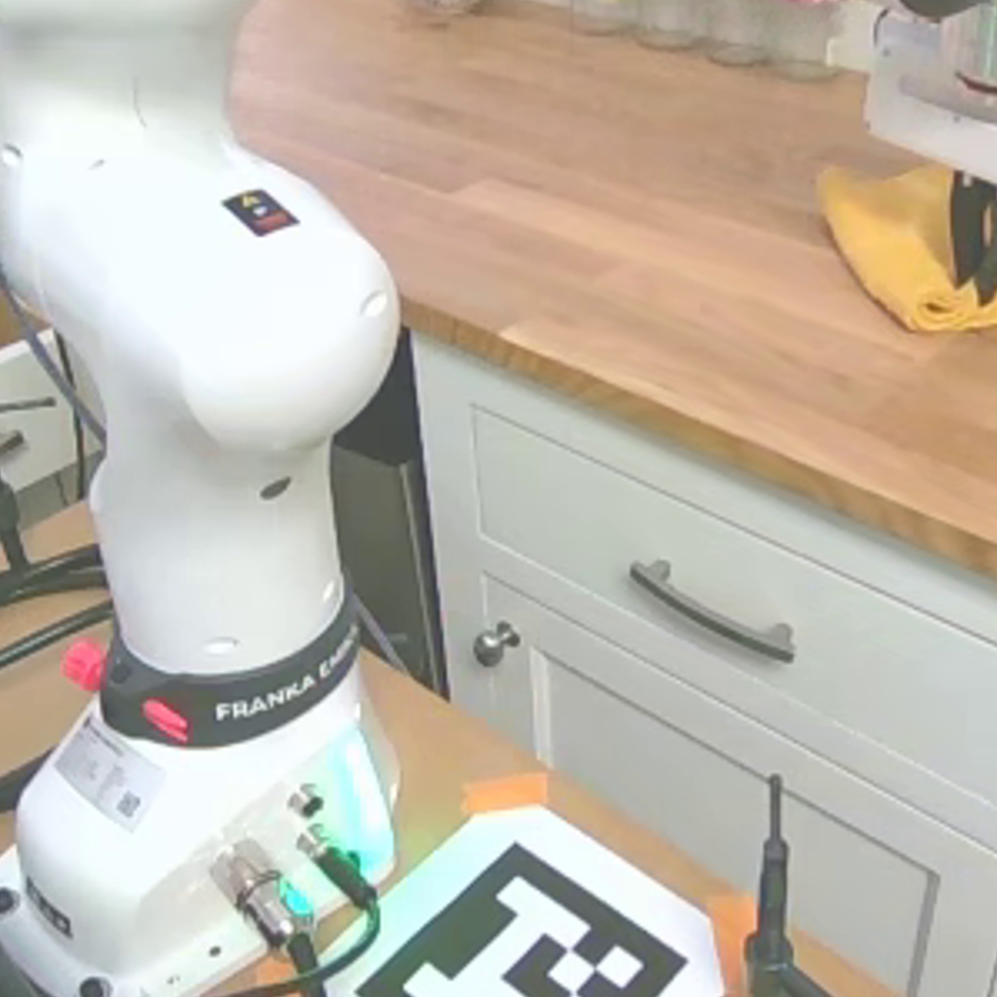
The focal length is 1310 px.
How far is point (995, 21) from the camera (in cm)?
75.5
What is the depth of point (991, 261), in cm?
86.9
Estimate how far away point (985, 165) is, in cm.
83.2
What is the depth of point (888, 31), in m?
0.87
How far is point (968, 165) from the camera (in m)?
0.84
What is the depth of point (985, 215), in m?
0.86
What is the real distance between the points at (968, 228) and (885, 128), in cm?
8.8
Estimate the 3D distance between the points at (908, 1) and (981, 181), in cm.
19.2
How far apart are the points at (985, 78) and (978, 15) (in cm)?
3.8
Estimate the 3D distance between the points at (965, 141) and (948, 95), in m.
0.03
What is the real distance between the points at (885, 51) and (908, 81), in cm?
2.5
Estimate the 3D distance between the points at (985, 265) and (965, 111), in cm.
10.6
